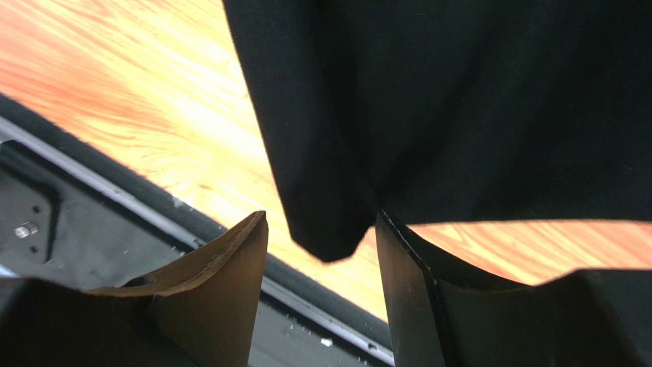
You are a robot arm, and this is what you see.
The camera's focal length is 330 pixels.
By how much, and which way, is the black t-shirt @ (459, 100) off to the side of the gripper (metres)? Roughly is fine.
0.06 metres right
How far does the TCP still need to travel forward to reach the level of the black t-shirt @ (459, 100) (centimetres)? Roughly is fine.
approximately 3 centimetres
